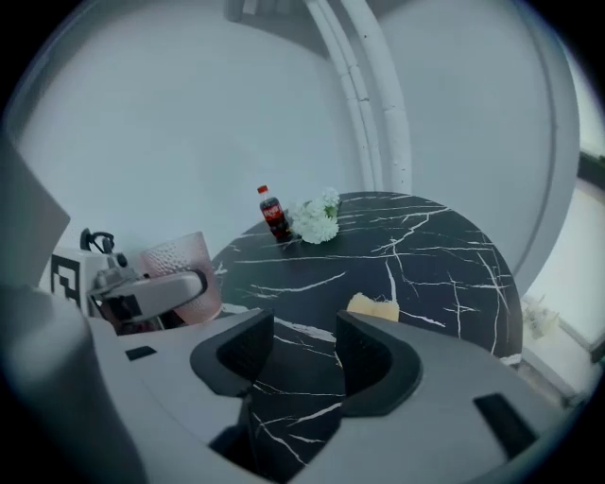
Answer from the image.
Q1. Distance to the surface at (208, 164) exceeds distance to the surface at (435, 268) by how much (millimeters)? Format: JSON
A1. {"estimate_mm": 413}

Q2. Is the surface at (425, 289) at less than 68 mm from the camera? Format: JSON
A2. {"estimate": false}

Q3. How far away does the surface at (185, 285) sit from the point where this was shot (millimeters)? Format: JSON
A3. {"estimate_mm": 97}

Q4. Estimate the distance from the camera to the surface at (313, 299). Report lengths in millimeters. Format: JSON
A4. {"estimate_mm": 227}

Q5. How far is it from the surface at (392, 216) over to the surface at (425, 289) (millimeters)? Format: JSON
A5. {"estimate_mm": 237}

